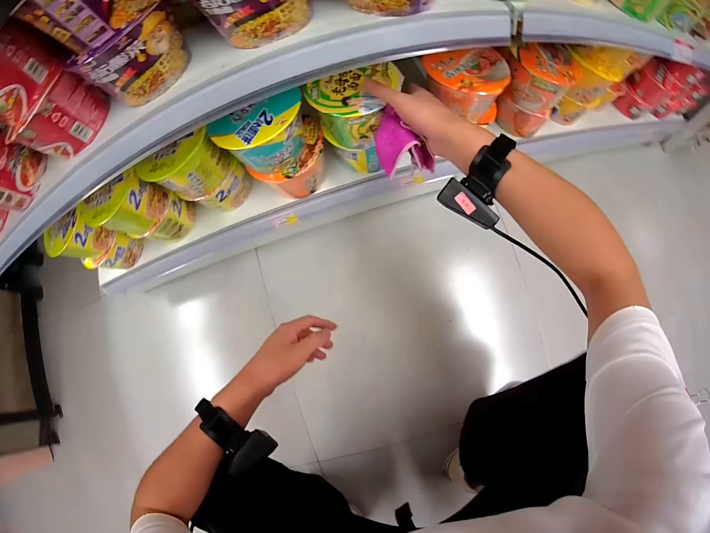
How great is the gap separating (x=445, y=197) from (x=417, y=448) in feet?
1.883

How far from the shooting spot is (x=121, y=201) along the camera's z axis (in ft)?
1.314

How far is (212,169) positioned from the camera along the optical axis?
46.4 cm

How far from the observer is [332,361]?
28.22 inches

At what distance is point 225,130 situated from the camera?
1.303ft

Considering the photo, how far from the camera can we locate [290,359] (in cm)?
37.9

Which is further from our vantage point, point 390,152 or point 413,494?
point 413,494

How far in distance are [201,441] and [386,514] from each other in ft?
1.740

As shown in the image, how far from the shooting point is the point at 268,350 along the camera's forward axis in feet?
1.253

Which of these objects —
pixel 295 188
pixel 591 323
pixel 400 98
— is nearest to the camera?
pixel 591 323

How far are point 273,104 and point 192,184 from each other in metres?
0.175

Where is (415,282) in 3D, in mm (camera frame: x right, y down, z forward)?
(141, 38, 757)

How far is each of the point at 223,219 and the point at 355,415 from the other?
50.7cm

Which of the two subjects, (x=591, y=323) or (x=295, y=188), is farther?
(x=295, y=188)

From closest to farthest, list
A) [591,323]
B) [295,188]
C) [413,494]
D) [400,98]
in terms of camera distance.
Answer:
[591,323] → [400,98] → [295,188] → [413,494]

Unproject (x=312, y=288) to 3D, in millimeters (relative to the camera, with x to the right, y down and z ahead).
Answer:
(-98, 50, 753)

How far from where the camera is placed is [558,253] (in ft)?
0.938

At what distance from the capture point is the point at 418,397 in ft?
2.254

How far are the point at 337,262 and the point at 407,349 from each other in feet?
0.844

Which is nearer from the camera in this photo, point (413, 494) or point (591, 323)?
point (591, 323)

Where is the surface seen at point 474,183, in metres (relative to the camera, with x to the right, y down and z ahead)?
(0.130, -0.091, 0.333)

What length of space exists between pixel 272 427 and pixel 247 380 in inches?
17.25

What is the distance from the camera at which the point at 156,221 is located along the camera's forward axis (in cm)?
50.7
